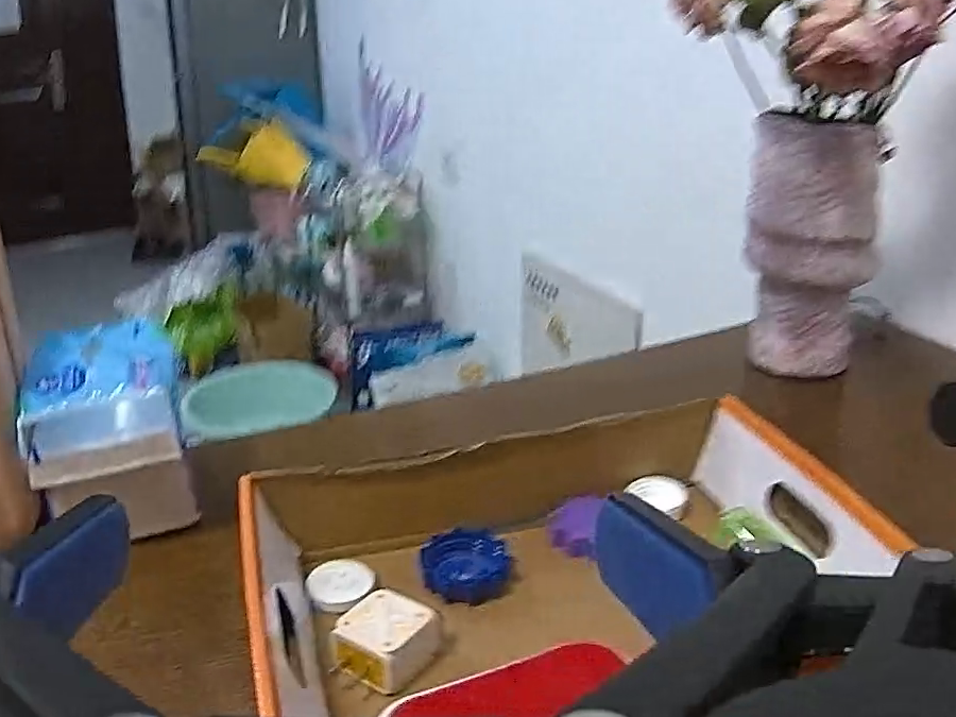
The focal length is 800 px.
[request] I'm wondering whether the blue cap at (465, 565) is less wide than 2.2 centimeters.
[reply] No.
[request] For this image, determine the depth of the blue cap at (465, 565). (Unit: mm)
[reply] 439
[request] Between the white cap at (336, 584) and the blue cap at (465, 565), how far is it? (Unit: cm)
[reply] 7.7
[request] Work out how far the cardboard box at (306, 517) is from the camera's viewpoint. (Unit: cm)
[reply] 47.3
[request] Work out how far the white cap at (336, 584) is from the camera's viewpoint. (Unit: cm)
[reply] 44.6
